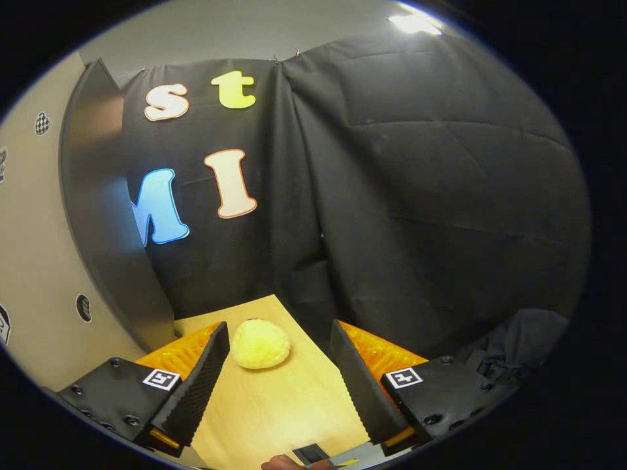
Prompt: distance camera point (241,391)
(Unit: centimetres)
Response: 35.4

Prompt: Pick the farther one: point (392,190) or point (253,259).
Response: point (253,259)

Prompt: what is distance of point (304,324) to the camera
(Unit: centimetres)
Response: 102.8

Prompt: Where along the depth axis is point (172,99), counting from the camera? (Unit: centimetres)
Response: 53.5

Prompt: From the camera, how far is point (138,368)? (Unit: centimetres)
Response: 5.0

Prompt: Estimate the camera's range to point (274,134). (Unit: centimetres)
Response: 81.1

